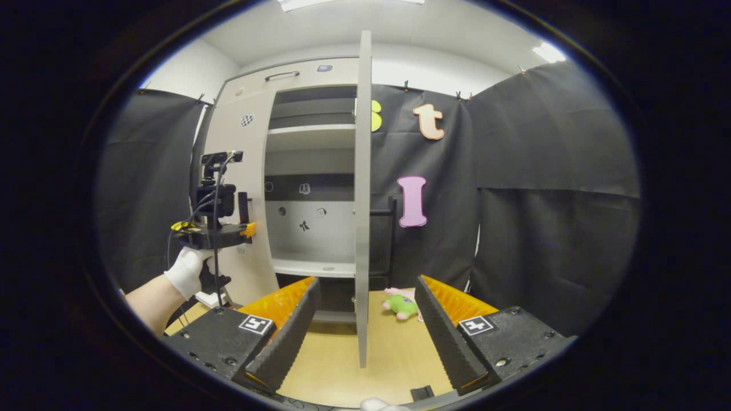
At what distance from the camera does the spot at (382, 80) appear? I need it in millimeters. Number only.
920

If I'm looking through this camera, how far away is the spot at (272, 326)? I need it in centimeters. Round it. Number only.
6

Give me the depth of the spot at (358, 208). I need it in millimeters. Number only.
198

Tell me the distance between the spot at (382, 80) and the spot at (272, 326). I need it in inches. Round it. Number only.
53

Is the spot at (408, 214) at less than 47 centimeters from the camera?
Nope.

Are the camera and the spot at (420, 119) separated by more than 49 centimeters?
Yep.

